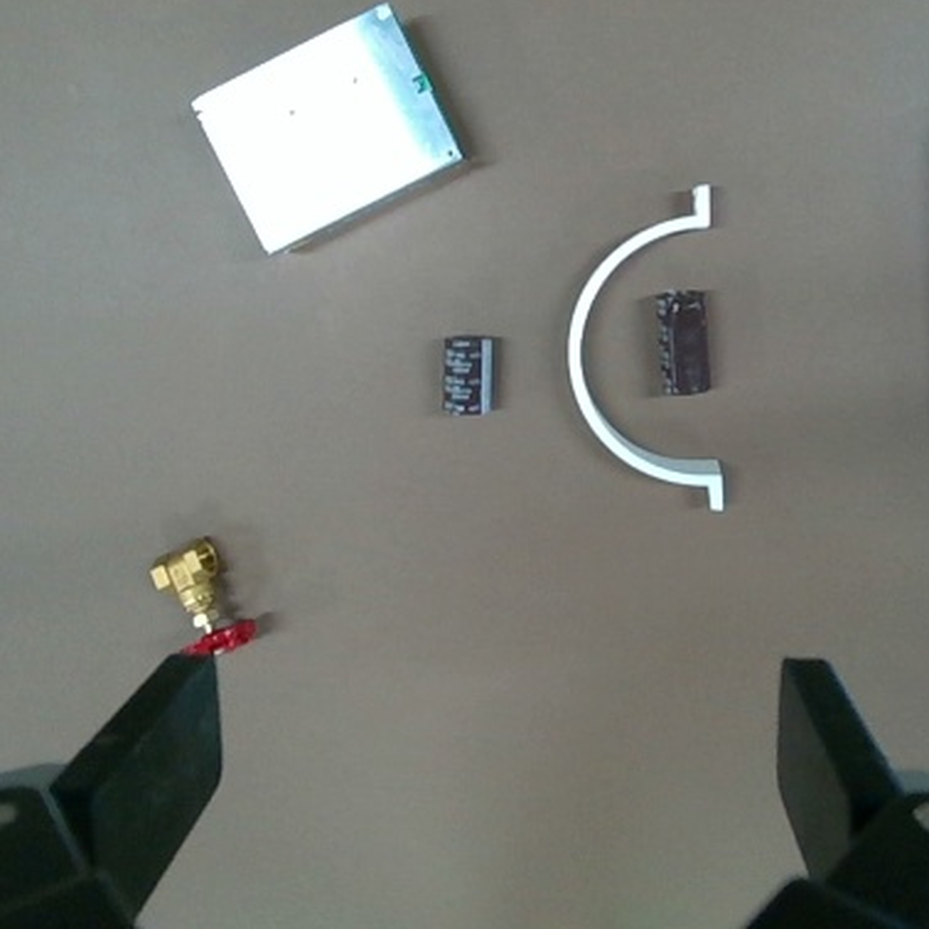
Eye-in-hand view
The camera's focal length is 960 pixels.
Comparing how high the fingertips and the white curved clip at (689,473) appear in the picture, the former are lower.
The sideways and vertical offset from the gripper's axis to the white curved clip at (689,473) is 9.0 centimeters to the right and 5.1 centimeters down.
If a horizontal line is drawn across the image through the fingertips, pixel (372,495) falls above it.
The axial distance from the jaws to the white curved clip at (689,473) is 42.2 centimeters.
